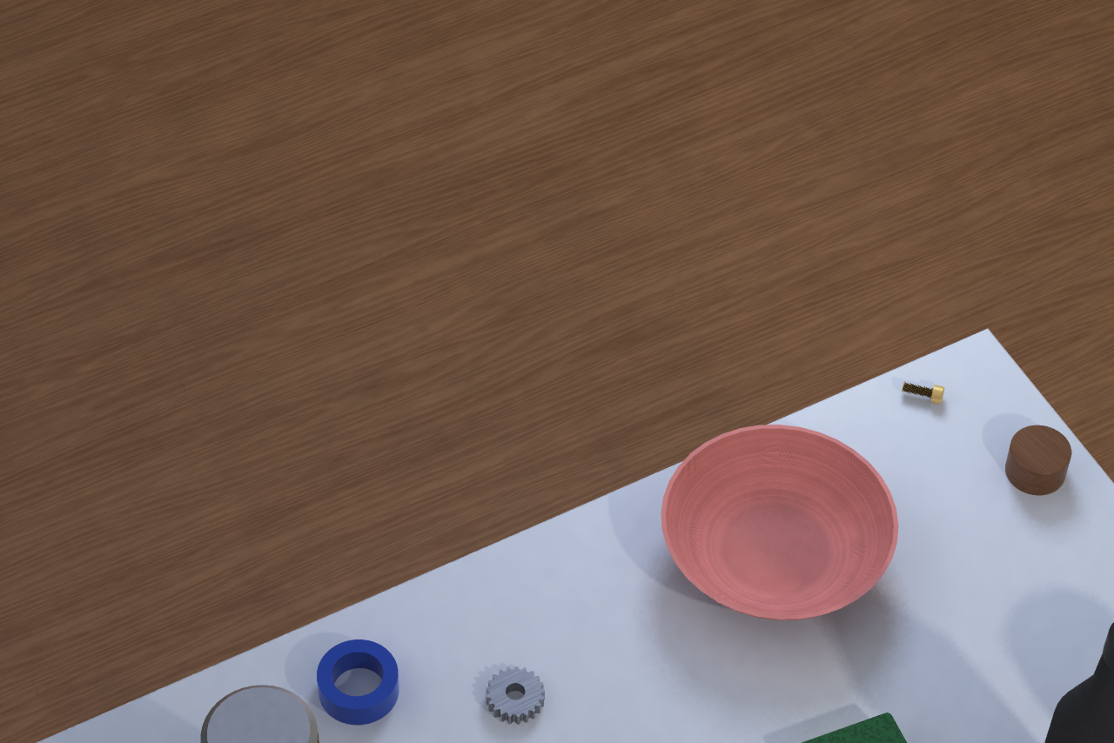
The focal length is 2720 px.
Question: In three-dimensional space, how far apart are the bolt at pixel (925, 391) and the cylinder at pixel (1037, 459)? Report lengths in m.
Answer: ~0.10 m.

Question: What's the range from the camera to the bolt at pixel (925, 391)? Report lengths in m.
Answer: ~1.83 m.

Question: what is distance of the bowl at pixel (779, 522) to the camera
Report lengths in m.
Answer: ~1.77 m.

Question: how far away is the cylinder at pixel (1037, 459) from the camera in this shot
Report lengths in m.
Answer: ~1.78 m.

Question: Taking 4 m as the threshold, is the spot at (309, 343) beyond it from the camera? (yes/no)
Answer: No.

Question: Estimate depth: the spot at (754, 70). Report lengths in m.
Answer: ~2.87 m.

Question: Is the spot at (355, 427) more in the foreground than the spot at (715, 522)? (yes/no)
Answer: No.

